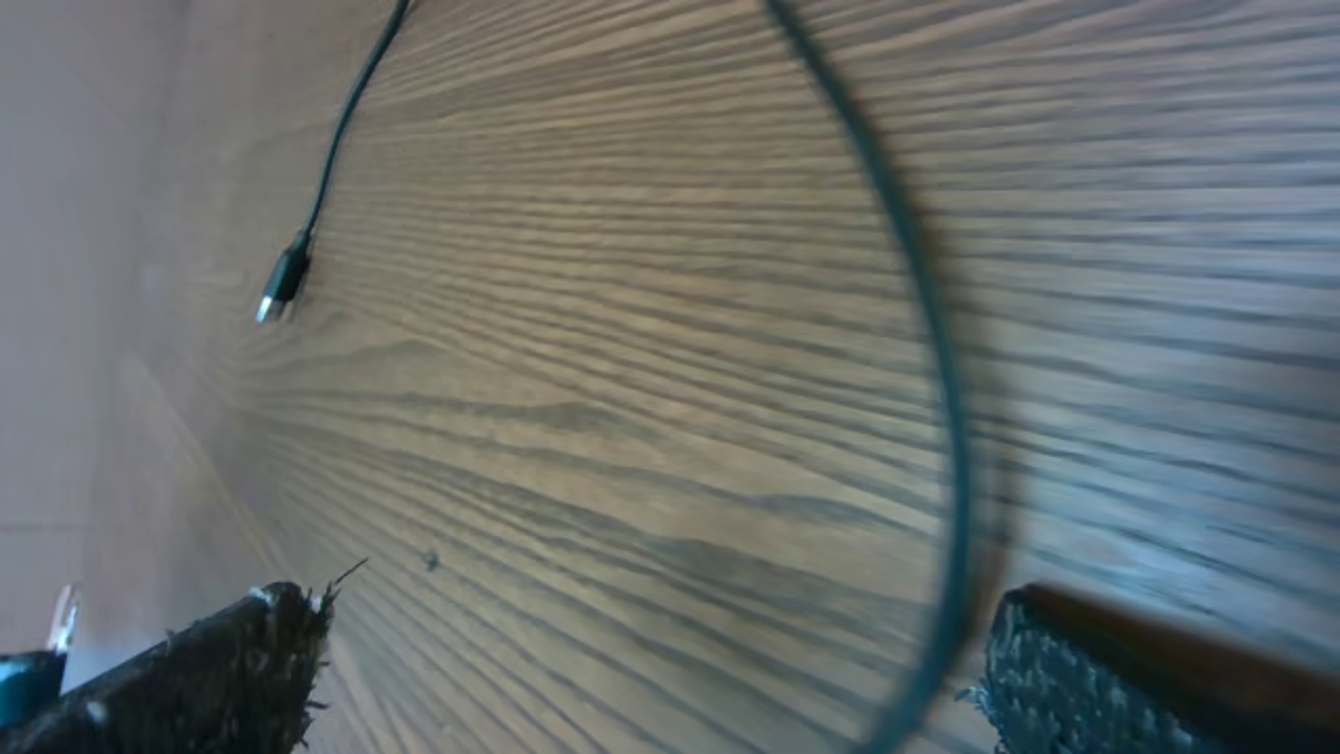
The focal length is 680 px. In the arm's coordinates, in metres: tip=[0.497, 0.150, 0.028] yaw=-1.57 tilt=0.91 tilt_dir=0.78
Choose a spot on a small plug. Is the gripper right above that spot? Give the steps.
Small plug: pixel (289, 264)
Where the gripper would land: (806, 593)
Gap right in the picture: about -0.290 m
Gap up in the picture: about 0.127 m
Picture right, in the arm's axes = (cos(yaw), sin(yaw)) = (cos(-1.57), sin(-1.57)) = (0.001, -1.000)
Picture up, in the arm's axes = (-sin(yaw), cos(yaw)) = (1.000, 0.001)
Move = gap right * picture right + gap up * picture up = -0.290 * (0.001, -1.000) + 0.127 * (1.000, 0.001) = (0.127, 0.290) m
New position = tip + move = (0.497, 0.150) + (0.127, 0.290) = (0.624, 0.440) m
Distance to move = sqrt(0.127^2 + 0.290^2) = 0.317 m
Lined up (within 0.02 m)? 0.317 >= 0.02, so no
